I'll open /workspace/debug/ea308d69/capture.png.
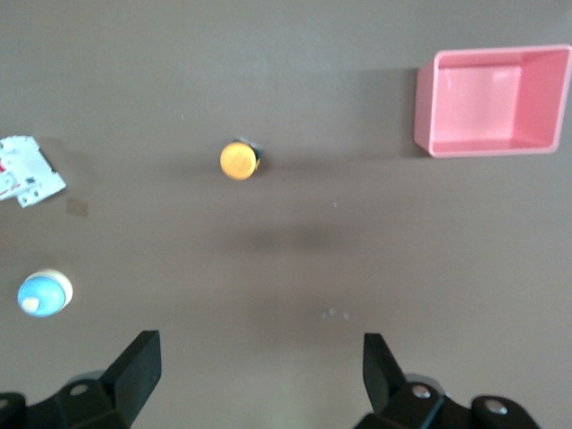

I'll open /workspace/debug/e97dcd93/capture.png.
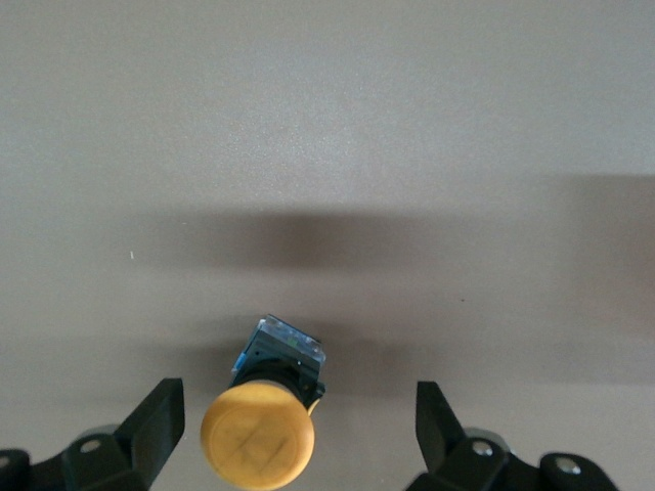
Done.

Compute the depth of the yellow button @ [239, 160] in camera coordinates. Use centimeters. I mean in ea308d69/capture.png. 37.8 centimetres
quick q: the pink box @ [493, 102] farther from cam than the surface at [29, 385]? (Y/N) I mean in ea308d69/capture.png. N
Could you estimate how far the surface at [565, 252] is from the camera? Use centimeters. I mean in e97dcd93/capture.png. 20.3 centimetres
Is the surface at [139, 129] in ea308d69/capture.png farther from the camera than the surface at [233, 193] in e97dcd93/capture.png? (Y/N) Y
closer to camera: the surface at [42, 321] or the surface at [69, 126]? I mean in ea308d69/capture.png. The surface at [69, 126]
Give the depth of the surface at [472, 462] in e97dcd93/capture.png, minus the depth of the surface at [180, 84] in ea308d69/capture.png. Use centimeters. -33.0 centimetres
